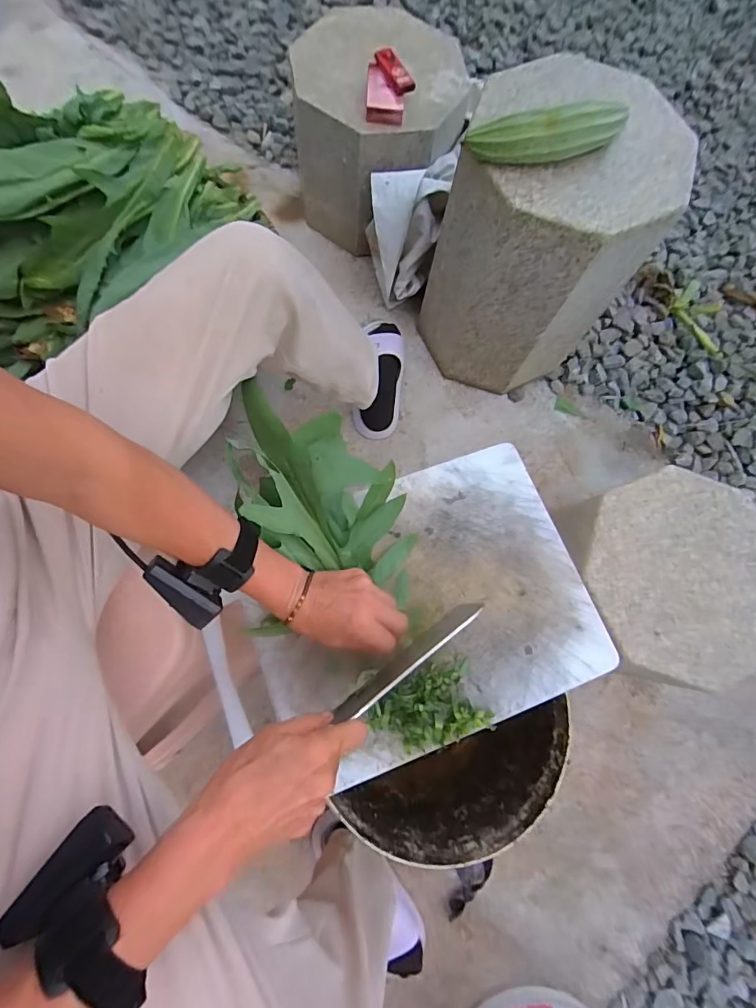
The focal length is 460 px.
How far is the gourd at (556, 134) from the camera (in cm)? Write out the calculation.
Endpoints: (463, 144), (627, 119)
Real size ≈ 18.7 cm
Size in pixels = sqrt((627 - 463)^2 + (144 - 119)^2) = 166 px
Depth = focal length * real size / size in pixels = 460 * 18.7 / 166 = 51.8 cm
